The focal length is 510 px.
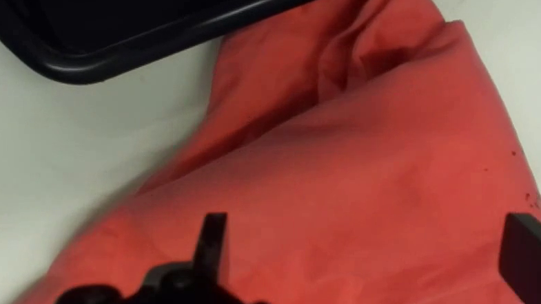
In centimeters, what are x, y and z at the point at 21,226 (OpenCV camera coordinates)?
(-14.1, 4.2, 28.2)

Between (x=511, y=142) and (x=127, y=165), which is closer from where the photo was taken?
(x=511, y=142)

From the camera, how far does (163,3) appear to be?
270 mm

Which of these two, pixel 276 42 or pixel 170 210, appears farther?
pixel 276 42

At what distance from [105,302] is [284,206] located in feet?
0.471

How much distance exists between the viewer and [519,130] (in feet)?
1.040

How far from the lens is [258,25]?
27.6 centimetres

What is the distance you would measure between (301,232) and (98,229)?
0.106 metres

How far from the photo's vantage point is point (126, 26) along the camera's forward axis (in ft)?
0.885

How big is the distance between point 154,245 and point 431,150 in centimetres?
14.8

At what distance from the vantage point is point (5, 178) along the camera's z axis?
27.7 cm

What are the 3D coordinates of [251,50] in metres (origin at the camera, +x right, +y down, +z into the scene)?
(-0.010, -0.055, 0.275)

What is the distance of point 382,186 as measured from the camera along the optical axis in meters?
0.247

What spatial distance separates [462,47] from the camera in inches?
9.97

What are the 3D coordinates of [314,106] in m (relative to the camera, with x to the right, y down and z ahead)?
(0.022, -0.023, 0.253)

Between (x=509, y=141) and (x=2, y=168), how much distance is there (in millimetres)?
268

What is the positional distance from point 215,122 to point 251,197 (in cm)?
5.3

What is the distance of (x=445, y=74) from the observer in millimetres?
245

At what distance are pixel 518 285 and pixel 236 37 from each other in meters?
0.187

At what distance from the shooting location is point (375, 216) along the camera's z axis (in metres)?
0.260
